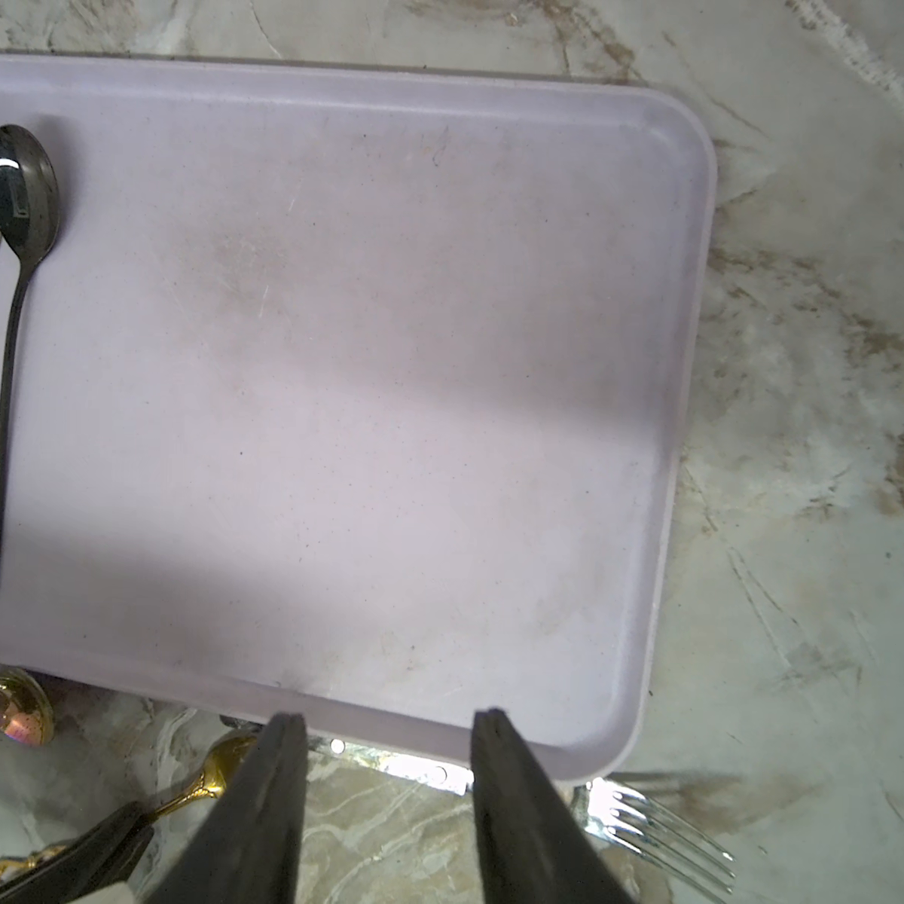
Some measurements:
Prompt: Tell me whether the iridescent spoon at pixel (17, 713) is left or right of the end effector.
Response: left

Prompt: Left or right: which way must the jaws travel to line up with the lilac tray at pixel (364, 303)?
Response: left

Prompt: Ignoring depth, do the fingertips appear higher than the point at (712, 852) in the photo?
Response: yes

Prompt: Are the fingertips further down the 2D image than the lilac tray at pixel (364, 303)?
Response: yes

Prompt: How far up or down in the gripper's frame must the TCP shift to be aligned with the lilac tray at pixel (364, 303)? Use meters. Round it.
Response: up: 0.04 metres

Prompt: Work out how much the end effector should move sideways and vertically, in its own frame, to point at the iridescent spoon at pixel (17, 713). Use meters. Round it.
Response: left: 0.18 metres and down: 0.12 metres

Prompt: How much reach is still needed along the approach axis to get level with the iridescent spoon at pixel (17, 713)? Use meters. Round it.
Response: roughly 0.10 metres

